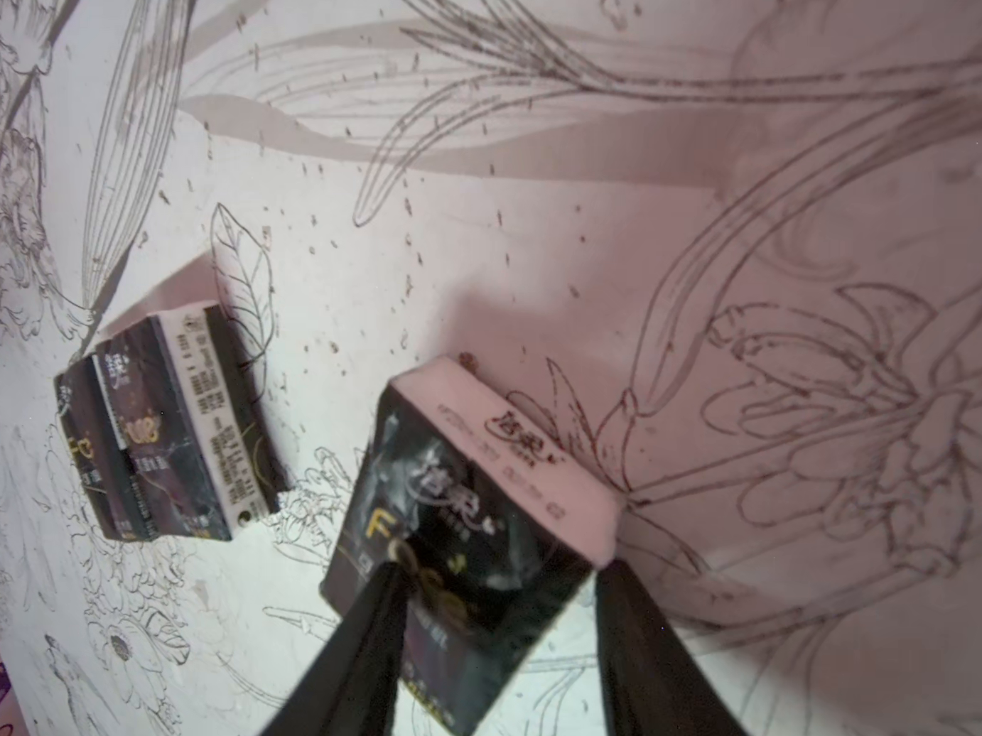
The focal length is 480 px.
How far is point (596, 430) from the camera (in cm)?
9.5
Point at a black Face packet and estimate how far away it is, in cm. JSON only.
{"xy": [477, 504], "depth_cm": 8.1}
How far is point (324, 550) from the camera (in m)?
0.151
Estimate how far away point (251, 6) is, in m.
0.121
